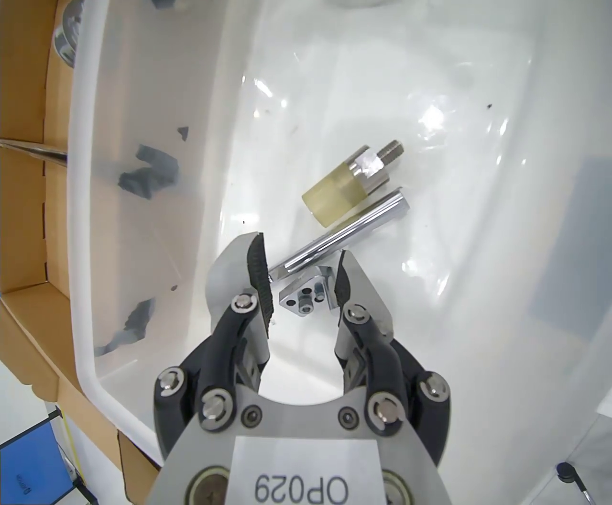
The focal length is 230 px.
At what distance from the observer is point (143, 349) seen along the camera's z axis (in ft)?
0.54

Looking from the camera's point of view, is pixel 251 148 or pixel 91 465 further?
pixel 91 465

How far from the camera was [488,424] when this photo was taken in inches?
5.43

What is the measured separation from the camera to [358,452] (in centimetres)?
5.2

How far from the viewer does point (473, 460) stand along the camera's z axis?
14.4 centimetres

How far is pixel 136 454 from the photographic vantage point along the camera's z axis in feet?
0.67

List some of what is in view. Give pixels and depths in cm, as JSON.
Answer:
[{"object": "small metal bracket", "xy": [302, 300], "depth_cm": 15.4}, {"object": "white tray", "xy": [81, 268], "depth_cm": 12.5}, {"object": "threaded stud", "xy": [346, 184], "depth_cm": 13.2}, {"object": "chrome rod", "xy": [344, 232], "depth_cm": 14.4}]

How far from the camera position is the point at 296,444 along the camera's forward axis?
0.05 m

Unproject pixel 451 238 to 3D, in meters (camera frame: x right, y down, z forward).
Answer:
(0.090, -0.011, 0.131)

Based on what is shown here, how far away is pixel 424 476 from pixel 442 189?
13.2cm

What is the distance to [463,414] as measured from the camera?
5.62 inches

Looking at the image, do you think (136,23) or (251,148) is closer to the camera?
(136,23)

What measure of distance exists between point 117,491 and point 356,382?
3.81 metres

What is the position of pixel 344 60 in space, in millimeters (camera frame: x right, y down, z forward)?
(29, -123, 137)

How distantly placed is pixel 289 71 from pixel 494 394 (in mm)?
249

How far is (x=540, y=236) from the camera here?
115 mm

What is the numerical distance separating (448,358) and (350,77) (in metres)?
0.19

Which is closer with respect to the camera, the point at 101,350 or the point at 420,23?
the point at 420,23
